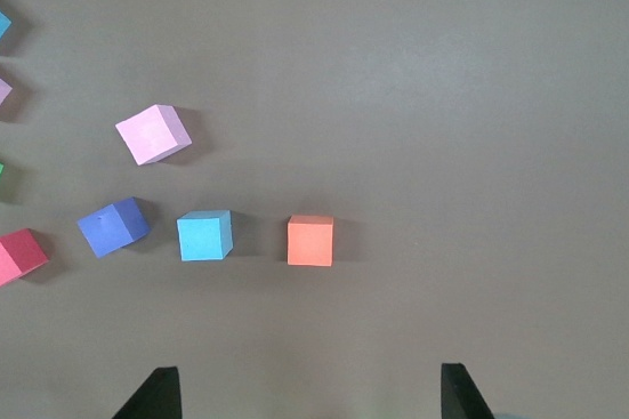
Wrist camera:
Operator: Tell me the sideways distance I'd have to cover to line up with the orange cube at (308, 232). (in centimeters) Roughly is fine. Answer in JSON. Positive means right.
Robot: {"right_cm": -3}
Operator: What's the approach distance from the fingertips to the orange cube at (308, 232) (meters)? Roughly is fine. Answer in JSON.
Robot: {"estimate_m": 0.45}
